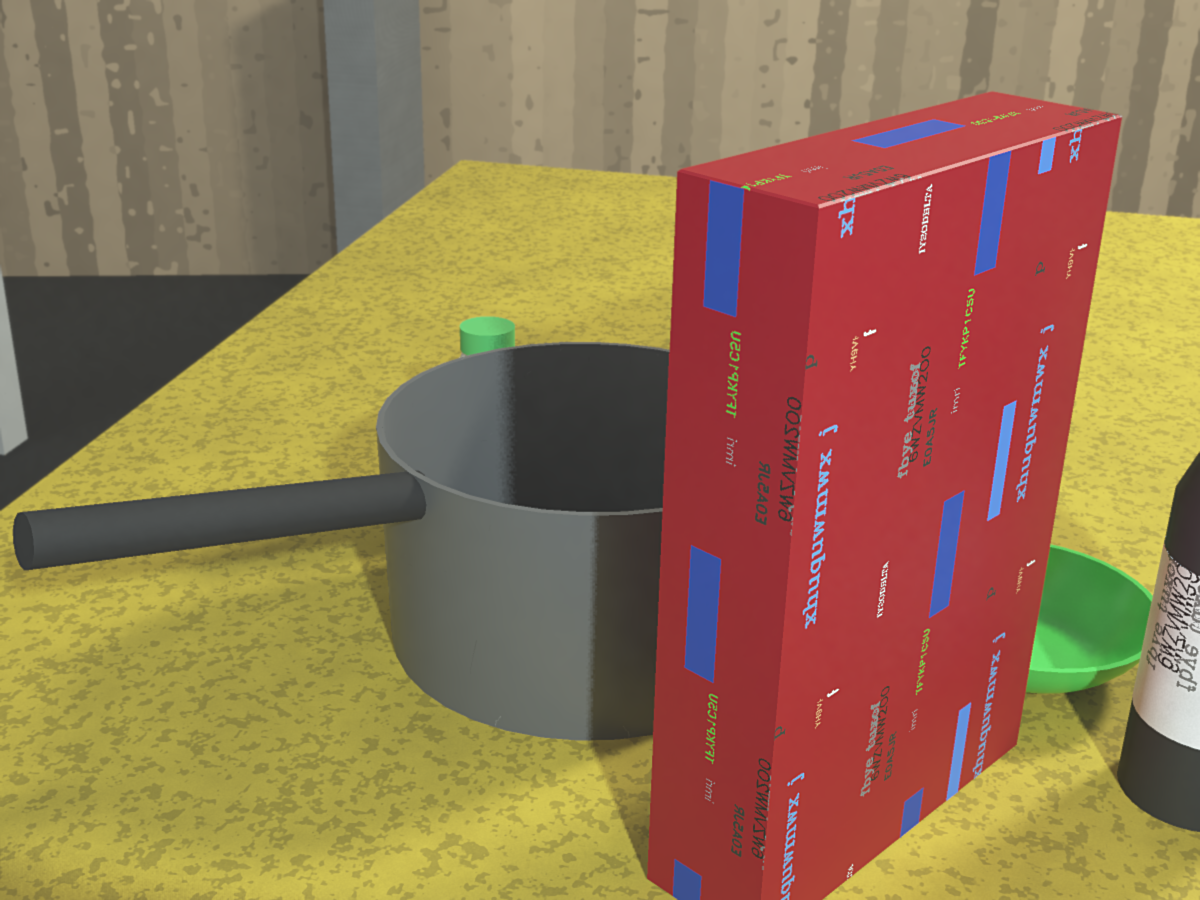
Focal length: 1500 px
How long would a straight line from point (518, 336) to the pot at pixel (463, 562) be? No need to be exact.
50 centimetres.
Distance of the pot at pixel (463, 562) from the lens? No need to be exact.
65 centimetres.
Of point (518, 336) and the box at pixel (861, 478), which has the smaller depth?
The box at pixel (861, 478).
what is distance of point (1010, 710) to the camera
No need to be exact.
65 centimetres.
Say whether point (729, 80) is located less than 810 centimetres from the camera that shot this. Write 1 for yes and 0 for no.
1
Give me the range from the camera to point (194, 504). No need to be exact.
58 centimetres.
